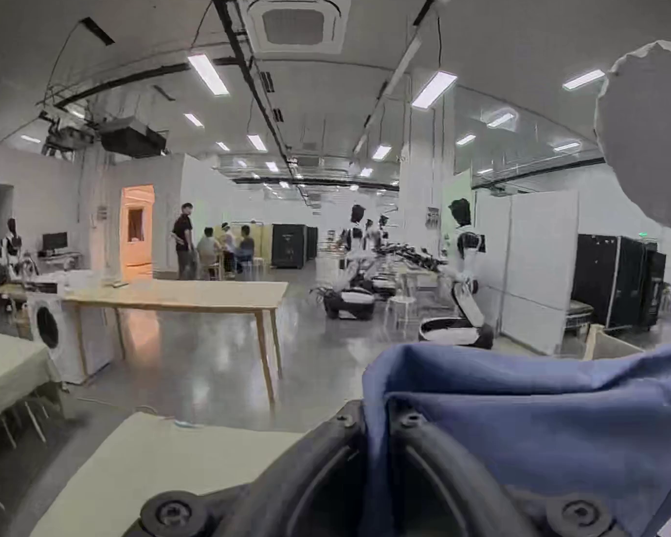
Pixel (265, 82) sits 20.1 feet from the camera.
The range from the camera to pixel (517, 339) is 8.8 feet.
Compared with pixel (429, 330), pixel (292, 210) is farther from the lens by 16.9 feet.
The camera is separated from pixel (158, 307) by 4.9 feet.
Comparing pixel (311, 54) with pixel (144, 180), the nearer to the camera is pixel (311, 54).
